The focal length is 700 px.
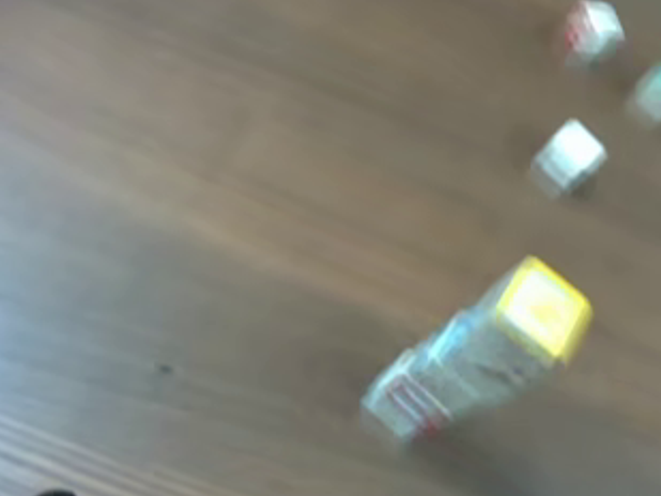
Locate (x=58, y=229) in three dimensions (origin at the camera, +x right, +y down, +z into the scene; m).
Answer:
(-0.135, -0.009, 0.374)

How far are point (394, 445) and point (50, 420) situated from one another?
6.53 inches

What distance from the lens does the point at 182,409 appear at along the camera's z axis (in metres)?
0.348

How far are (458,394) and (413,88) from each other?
0.257 metres

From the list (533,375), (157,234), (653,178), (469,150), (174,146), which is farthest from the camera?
(653,178)

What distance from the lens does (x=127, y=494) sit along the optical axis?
324 millimetres

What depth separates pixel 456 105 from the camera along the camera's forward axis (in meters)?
0.494

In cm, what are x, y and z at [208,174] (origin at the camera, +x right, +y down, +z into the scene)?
(-6.8, -4.2, 41.3)

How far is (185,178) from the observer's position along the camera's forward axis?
407mm

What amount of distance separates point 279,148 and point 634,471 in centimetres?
29.3

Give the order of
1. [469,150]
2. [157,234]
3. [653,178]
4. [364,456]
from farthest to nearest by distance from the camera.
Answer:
[653,178]
[469,150]
[157,234]
[364,456]

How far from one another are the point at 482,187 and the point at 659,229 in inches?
5.89

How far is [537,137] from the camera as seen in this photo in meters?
0.502

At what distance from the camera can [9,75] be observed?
1.337 ft

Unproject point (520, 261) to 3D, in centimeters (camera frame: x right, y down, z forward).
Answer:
(12.6, 0.9, 44.6)

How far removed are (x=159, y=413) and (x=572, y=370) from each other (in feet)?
0.800

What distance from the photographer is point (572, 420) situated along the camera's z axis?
40.1 cm

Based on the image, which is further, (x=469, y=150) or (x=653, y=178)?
(x=653, y=178)

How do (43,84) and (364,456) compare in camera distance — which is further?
(43,84)

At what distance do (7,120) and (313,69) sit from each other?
0.182 m

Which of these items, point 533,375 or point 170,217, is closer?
point 533,375

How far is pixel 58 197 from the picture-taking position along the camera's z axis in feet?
1.255

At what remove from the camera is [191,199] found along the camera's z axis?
402 mm
